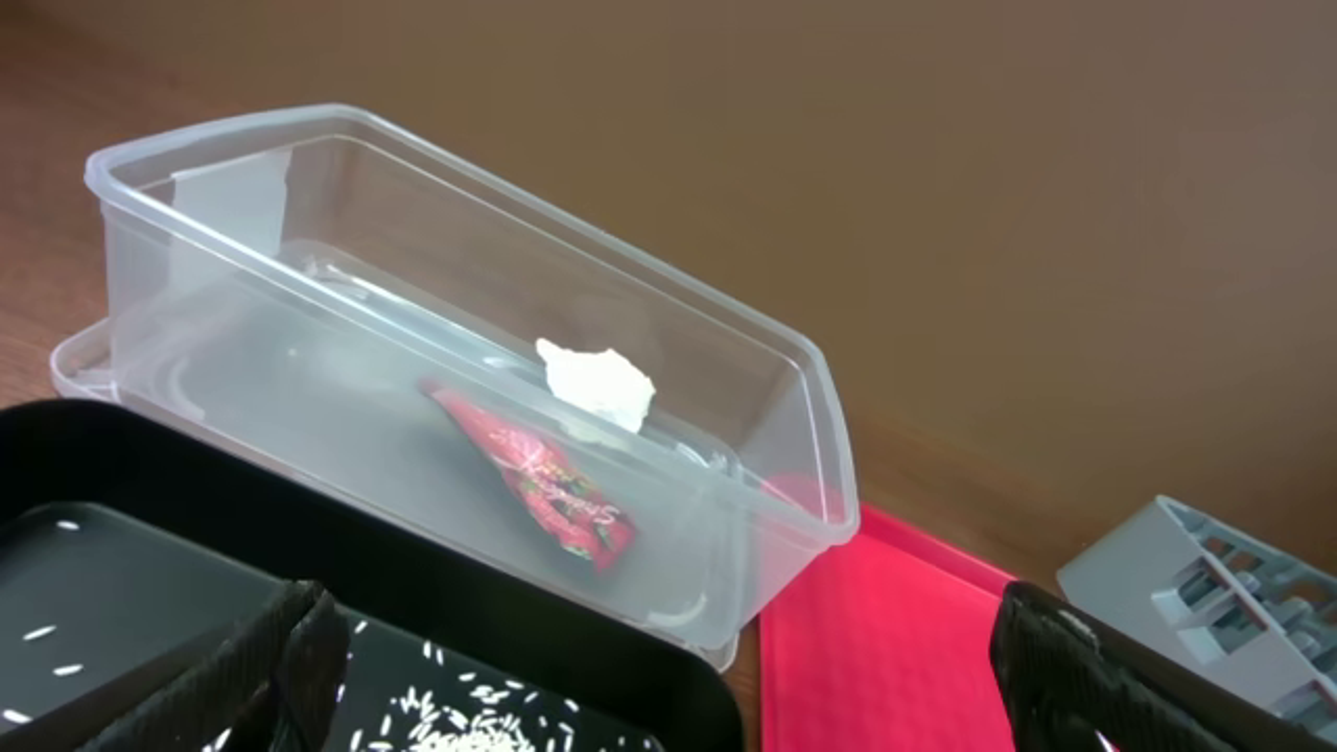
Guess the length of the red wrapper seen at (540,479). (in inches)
Around 3.9 inches

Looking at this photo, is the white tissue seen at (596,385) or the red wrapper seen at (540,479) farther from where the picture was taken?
The white tissue

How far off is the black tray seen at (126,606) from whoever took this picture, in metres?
Around 0.219 metres

